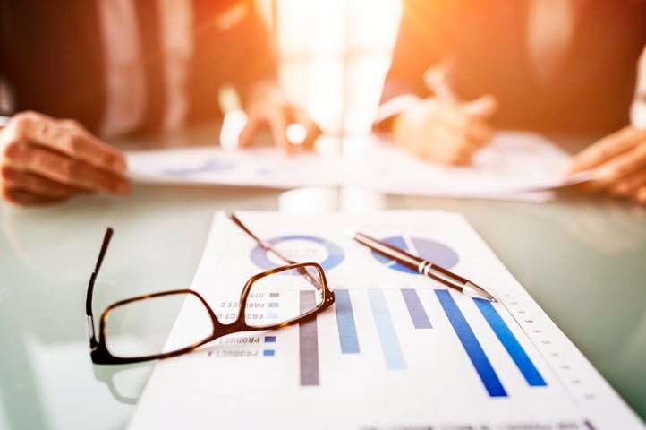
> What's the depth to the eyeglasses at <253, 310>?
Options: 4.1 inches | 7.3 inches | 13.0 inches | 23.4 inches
13.0 inches
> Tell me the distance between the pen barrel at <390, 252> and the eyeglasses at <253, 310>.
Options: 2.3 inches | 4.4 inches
4.4 inches
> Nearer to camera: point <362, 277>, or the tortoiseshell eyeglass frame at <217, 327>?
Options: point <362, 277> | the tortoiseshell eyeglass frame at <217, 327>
the tortoiseshell eyeglass frame at <217, 327>
